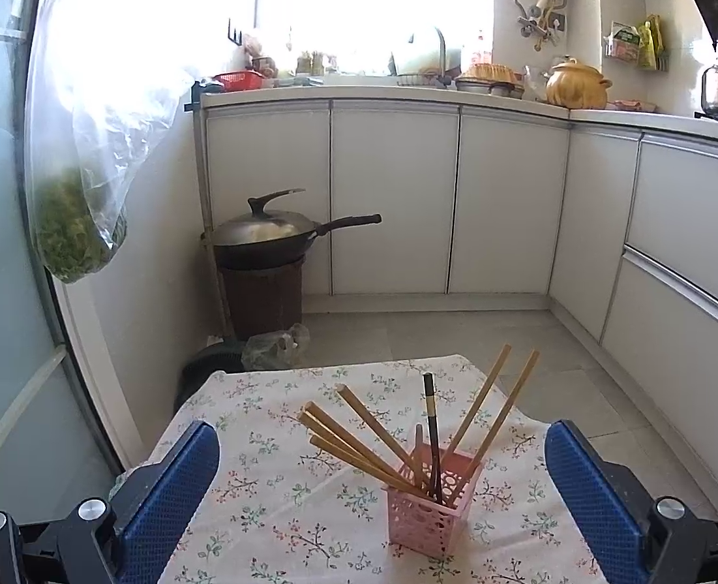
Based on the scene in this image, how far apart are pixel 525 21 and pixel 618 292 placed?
1.33 m

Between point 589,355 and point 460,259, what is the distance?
555 mm

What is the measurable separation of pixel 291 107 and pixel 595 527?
125.4 cm

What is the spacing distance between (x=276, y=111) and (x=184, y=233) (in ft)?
1.51

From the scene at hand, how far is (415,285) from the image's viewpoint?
138.7 centimetres

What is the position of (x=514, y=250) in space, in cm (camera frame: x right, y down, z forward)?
(54.4, -15.2, 133.9)

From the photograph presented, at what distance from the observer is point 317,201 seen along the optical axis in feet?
4.10

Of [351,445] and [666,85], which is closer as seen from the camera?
[351,445]

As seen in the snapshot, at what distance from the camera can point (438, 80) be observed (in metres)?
1.45

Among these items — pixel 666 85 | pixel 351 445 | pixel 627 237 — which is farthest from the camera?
pixel 666 85

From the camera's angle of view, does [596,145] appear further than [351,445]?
Yes

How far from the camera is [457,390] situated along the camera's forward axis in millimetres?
601

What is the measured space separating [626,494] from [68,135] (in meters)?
0.41

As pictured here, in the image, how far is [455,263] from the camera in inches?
53.39

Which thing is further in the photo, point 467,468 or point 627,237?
point 627,237

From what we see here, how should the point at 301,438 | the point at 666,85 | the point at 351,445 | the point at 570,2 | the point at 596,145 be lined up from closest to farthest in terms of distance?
the point at 351,445
the point at 301,438
the point at 596,145
the point at 666,85
the point at 570,2

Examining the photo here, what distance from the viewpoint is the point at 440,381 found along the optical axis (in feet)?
2.05

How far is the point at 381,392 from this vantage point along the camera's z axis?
60.1 centimetres

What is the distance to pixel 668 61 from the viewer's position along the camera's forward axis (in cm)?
108.0

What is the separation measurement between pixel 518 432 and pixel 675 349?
1.846ft

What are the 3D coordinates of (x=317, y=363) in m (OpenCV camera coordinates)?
(-0.121, 0.209, 1.160)

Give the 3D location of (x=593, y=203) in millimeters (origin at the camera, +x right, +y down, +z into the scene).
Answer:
(719, -282, 1068)

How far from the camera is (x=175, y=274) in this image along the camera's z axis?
97.6 cm
